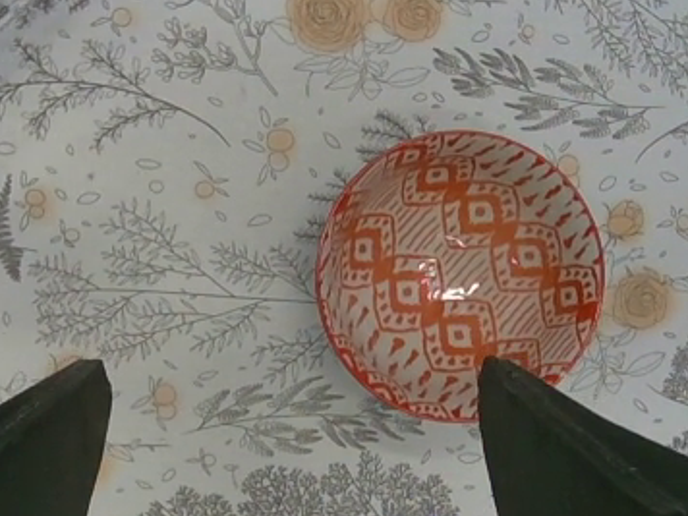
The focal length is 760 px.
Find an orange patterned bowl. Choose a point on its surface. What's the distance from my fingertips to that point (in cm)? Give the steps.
Where the fingertips would meet: at (291, 376), depth ≈ 14.9 cm
Orange patterned bowl: at (458, 246), depth ≈ 35.2 cm
Ahead = object depth − fingertip depth = 35.2 − 14.9 = 20.3 cm
Right of the fingertips ≈ 7.6 cm
Down from the fingertips ≈ -3.4 cm
Distance = √(ahead² + right² + down²) = √(20.3² + 7.6² + (-3.4)²) = 21.9 cm
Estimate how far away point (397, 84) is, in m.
0.36
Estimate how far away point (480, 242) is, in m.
0.35
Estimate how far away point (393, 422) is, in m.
0.36
